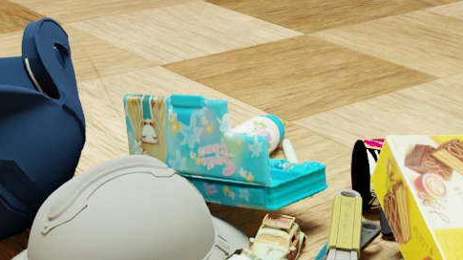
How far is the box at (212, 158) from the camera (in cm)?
96.7
